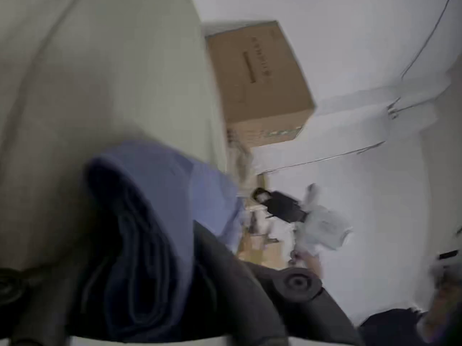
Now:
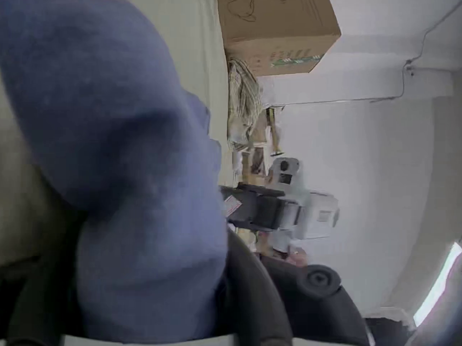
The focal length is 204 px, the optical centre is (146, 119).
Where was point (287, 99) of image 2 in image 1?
[277, 164]
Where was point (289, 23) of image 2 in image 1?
[274, 104]
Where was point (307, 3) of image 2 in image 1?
[288, 85]
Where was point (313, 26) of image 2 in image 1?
[293, 104]
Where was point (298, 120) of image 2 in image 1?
[290, 182]
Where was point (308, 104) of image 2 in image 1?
[299, 165]
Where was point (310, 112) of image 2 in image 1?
[301, 173]
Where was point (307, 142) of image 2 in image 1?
hidden
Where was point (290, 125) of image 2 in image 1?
[283, 187]
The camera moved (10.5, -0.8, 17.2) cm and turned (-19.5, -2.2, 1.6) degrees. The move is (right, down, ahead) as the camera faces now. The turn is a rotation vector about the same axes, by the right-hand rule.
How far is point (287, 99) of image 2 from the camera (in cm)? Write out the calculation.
In image 1: (277, 164)
Lens distortion: too large to triangulate
Depth by eye ≈ 264.2 cm
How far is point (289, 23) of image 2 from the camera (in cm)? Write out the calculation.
In image 1: (274, 104)
Lens distortion: too large to triangulate
Depth by eye ≈ 58.1 cm
